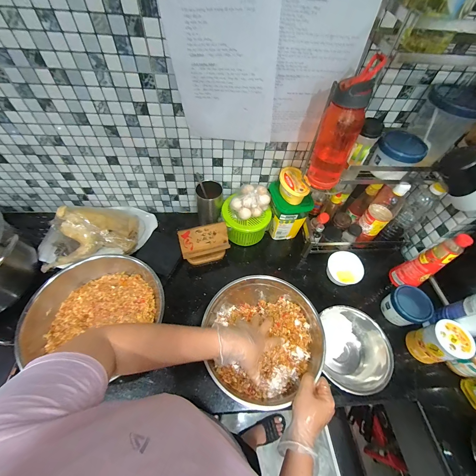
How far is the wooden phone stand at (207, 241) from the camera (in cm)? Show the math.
Endpoints: (180, 249), (228, 239)
Real size ≈ 15.0 cm
Apparent size = √((228 - 180)² + (249 - 239)²) = 49 px
Focal length ≈ 230 px
Distance from the camera = focal length · real size / apparent size = 230 · 15.0 / 49 = 70.4 cm
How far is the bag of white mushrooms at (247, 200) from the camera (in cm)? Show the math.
Endpoints: (230, 201), (270, 201)
Real size ≈ 12.4 cm
Apparent size = 270 - 230 = 40 px
Distance from the camera = focal length · real size / apparent size = 230 · 12.4 / 40 = 71.3 cm
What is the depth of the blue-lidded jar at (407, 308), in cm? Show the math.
Endpoints: (380, 306), (433, 306)
Real size ≈ 15.1 cm
Apparent size = 433 - 380 = 53 px
Distance from the camera = focal length · real size / apparent size = 230 · 15.1 / 53 = 65.5 cm
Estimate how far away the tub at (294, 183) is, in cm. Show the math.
Endpoints: (294, 167), (294, 205)
Real size ≈ 11.4 cm
Apparent size = 205 - 167 = 38 px
Distance from the camera = focal length · real size / apparent size = 230 · 11.4 / 38 = 69.0 cm
